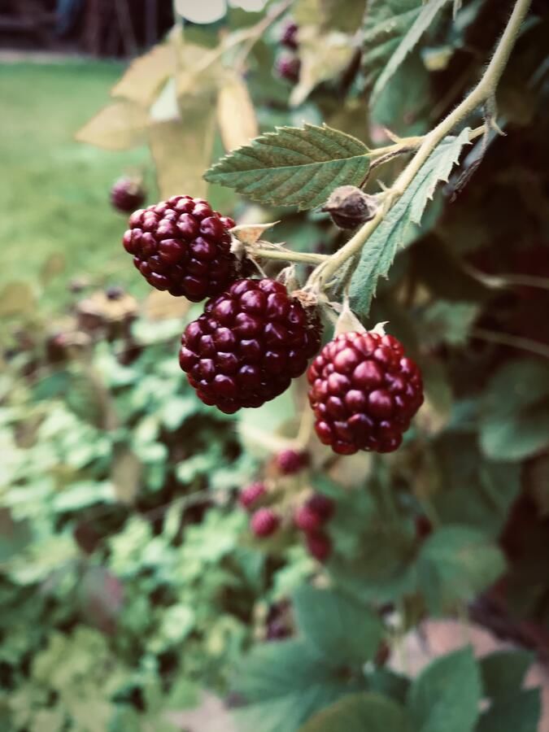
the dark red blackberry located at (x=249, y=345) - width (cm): 2.1
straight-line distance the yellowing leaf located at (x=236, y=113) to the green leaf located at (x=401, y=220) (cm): 12.8
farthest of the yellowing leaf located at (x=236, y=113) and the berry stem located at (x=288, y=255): yellowing leaf
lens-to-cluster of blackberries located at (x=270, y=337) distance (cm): 15.5
